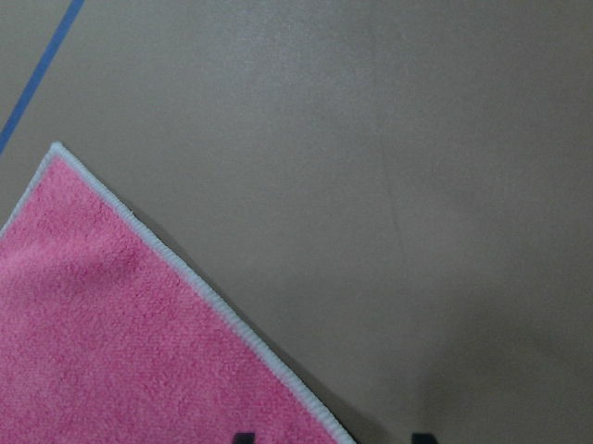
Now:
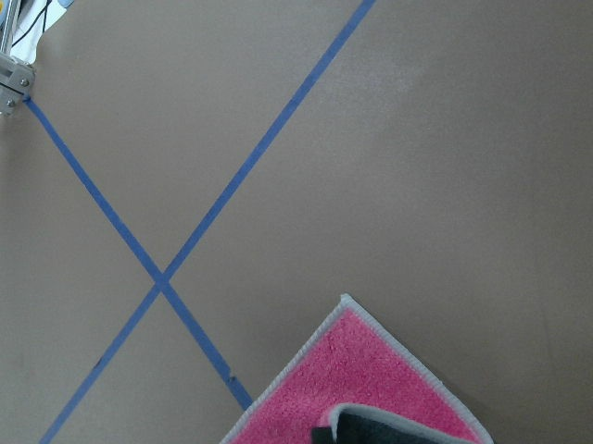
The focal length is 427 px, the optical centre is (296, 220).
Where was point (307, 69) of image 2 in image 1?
out of view
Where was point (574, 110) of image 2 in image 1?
out of view
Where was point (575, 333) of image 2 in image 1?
[418, 196]
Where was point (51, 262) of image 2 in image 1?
out of view
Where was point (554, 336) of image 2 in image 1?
[395, 204]
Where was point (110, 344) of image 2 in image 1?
out of view
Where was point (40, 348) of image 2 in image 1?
out of view
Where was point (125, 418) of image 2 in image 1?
out of view
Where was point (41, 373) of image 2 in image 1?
out of view
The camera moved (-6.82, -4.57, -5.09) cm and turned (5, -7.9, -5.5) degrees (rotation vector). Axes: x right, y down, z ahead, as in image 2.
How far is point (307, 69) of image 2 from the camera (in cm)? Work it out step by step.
Same point in image 1: out of view, so can't triangulate
Estimated depth ≈ 33.7 cm
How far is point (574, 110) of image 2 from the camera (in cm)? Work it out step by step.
Same point in image 1: out of view, so can't triangulate
Estimated depth ≈ 23.8 cm
